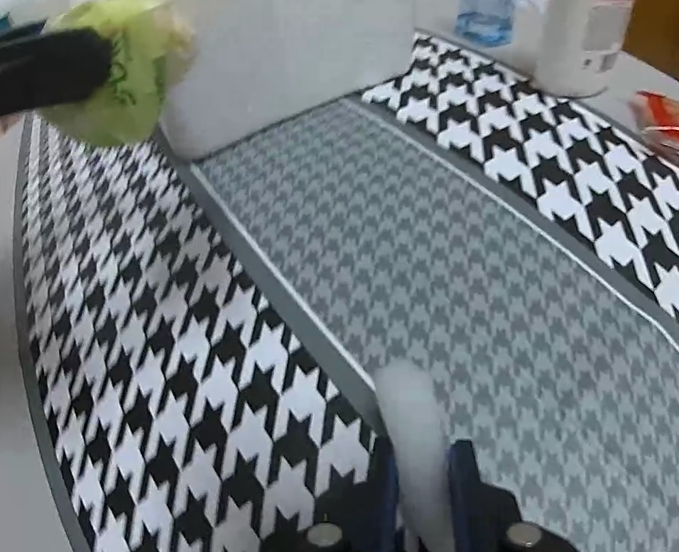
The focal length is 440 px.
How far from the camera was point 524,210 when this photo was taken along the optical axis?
191 millimetres

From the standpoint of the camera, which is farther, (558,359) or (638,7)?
(638,7)

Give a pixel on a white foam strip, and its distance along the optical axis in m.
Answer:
[418,424], 0.124 m

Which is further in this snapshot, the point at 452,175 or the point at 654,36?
the point at 654,36

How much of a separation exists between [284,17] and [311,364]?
0.187 m

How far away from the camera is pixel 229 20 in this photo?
19.7cm

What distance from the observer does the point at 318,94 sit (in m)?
0.263

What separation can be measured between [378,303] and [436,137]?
0.118 metres

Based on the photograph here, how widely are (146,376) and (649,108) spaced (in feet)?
1.079

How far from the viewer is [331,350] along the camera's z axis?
0.158 meters

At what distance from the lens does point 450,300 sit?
164 millimetres

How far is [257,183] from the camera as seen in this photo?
22.6cm

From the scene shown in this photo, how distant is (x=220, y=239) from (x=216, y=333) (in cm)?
5.3

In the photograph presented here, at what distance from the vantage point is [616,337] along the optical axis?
144mm

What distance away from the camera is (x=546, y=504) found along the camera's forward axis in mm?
111

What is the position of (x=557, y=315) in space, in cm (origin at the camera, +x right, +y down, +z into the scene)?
(8.4, 1.4, 15.4)

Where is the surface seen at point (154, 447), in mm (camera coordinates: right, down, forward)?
(-72, 60, 144)

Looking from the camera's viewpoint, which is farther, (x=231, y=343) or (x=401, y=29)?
(x=401, y=29)
